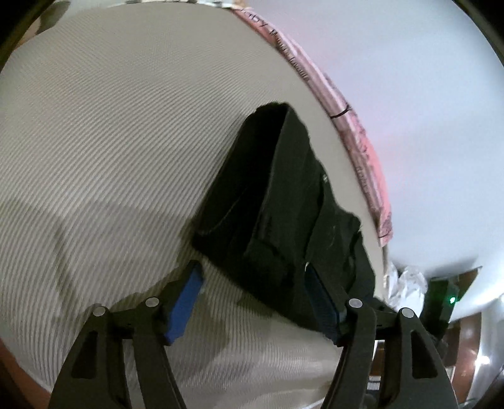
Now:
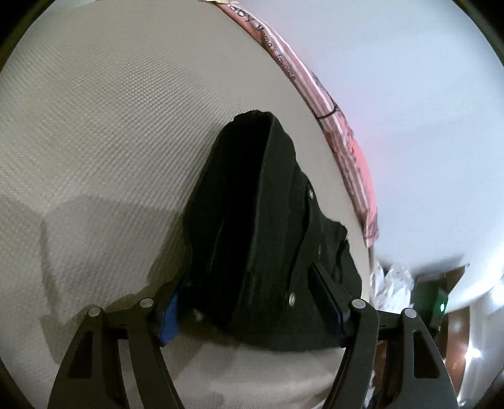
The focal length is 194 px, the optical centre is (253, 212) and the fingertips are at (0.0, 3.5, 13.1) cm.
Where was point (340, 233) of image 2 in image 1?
[354, 224]
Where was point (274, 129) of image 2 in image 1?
[290, 113]
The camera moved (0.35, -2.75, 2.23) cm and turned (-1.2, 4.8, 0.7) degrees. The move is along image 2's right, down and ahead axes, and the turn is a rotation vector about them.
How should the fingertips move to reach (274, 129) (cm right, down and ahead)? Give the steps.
In image 1: (290, 113)
Lens distortion: too large to triangulate
Estimated depth ≈ 12.4 cm
Right of the camera ≈ 1.4 cm
Down from the camera ≈ -5.7 cm
Offset = (right, down, depth) - fingertips = (1.4, -5.7, 12.4) - (0.0, 3.5, 13.1) = (1.4, -9.2, -0.7) cm
If I closed now, would that point be between the fingertips? no
